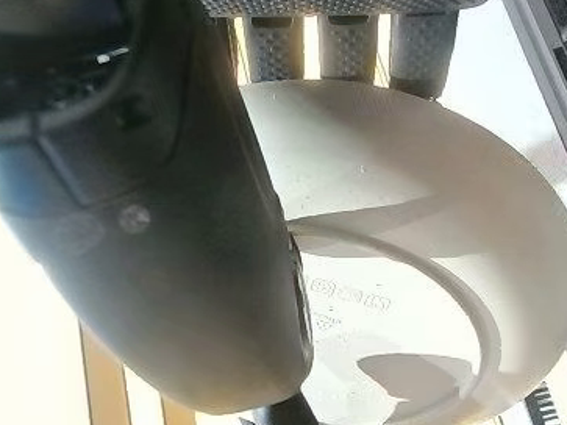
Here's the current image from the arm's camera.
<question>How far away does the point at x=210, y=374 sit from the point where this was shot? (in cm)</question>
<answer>8</answer>
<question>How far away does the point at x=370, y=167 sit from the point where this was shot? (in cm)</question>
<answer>12</answer>
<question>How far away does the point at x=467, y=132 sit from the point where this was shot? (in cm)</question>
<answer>12</answer>
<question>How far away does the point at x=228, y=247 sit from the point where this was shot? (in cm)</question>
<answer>7</answer>
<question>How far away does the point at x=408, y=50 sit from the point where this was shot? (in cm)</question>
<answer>11</answer>
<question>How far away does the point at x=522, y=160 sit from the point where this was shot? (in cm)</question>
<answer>13</answer>
